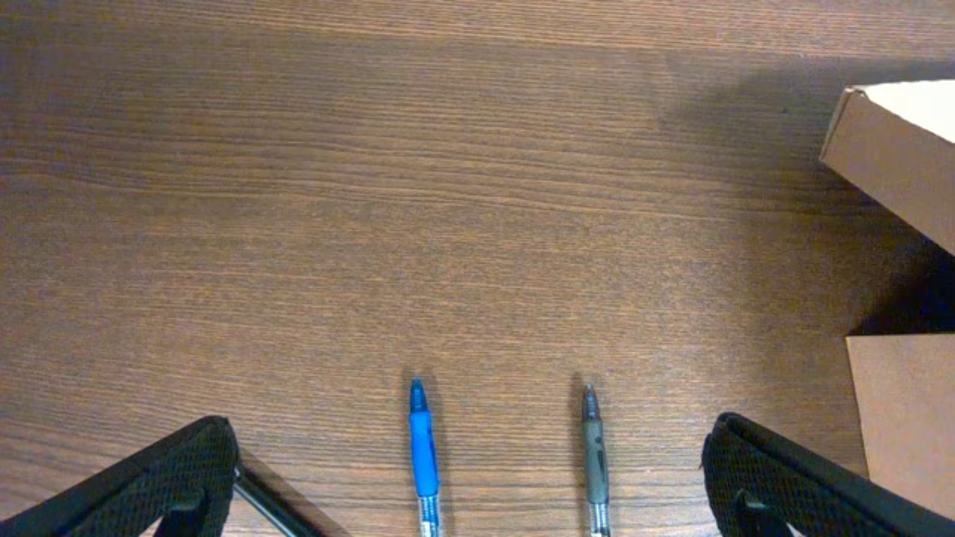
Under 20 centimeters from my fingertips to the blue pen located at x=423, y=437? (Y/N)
Y.
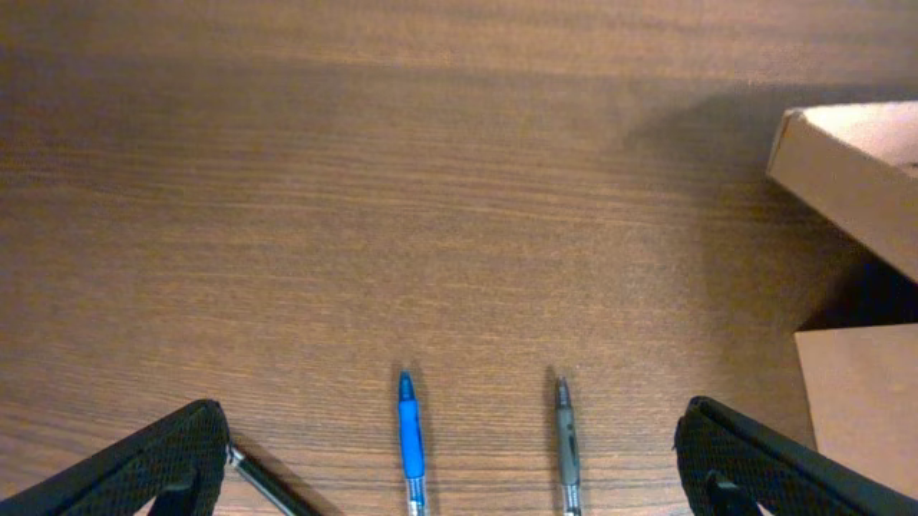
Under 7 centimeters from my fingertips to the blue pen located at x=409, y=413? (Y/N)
N.
